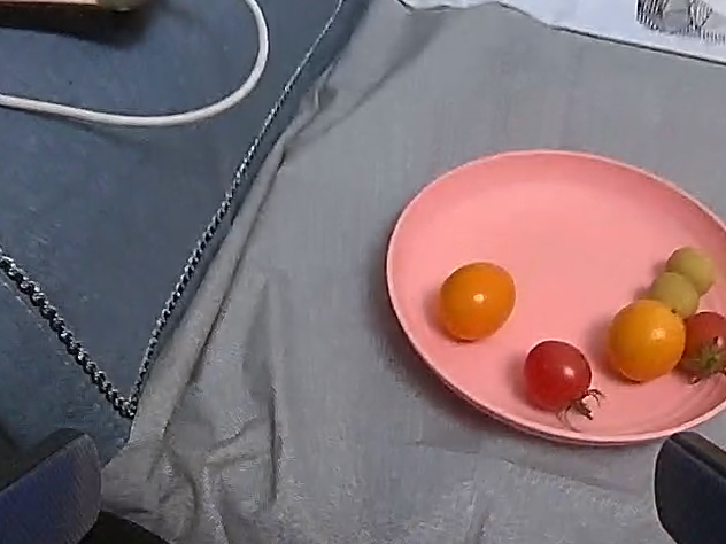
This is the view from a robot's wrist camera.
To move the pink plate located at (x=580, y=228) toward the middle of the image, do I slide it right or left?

left

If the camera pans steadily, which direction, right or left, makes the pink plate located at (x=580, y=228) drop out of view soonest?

left

